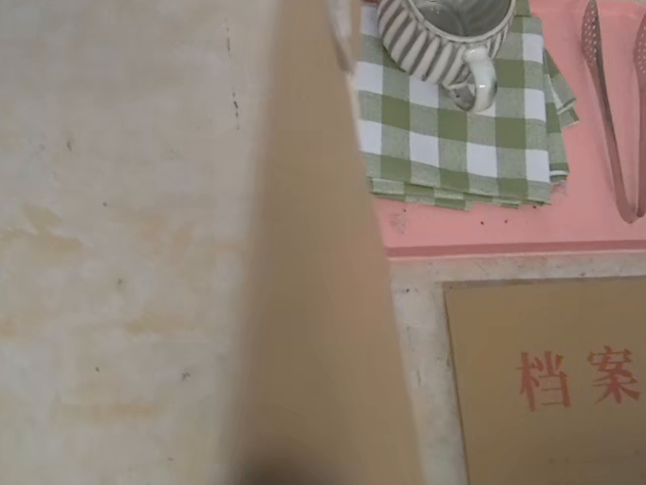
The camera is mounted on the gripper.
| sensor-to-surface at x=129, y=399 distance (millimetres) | 424 |
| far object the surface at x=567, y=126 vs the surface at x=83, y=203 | surface at x=567, y=126 |
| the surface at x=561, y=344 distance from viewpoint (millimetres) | 473 |
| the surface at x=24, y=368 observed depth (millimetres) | 420 |
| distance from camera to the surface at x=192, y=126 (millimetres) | 479 |
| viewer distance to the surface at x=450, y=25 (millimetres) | 486 |
